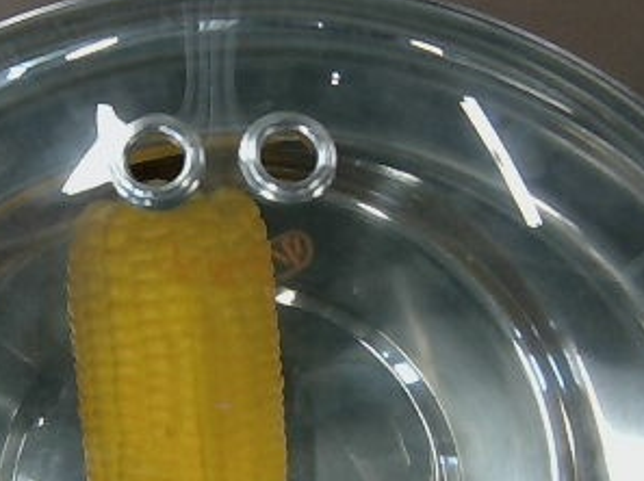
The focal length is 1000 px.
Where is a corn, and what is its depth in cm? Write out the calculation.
Location: (172, 289)
Opposite edges: (76, 375), (279, 355)
Size in pixels = √((279 - 76)² + (375 - 355)²) = 204 px
True size ≈ 4.9 cm
Distance = focal length · true size / size in pixels = 1000 · 4.9 / 204 = 24.0 cm
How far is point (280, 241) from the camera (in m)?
0.265
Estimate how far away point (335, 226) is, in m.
0.262
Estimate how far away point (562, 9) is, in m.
0.314
